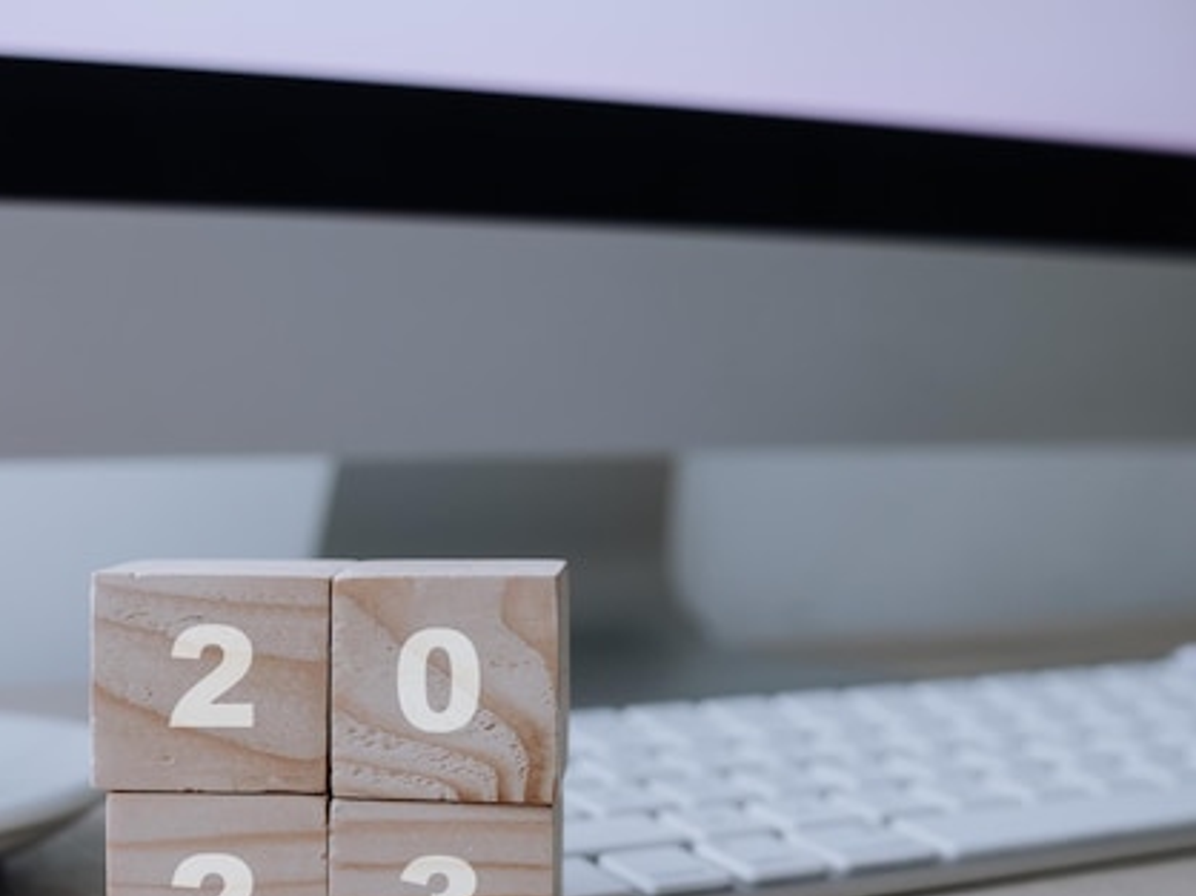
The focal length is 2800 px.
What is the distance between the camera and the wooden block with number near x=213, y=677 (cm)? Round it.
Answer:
Looking through the camera, the wooden block with number near x=213, y=677 is about 47 centimetres away.
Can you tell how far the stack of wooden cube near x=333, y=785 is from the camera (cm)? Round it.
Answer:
The range from the camera to the stack of wooden cube near x=333, y=785 is 48 centimetres.
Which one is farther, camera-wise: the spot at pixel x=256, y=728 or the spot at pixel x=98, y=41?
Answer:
Looking at the spot at pixel x=256, y=728 and the spot at pixel x=98, y=41, the one further back is the spot at pixel x=98, y=41.
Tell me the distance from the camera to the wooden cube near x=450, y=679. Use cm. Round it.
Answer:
The estimated depth of the wooden cube near x=450, y=679 from the camera is 47 centimetres.
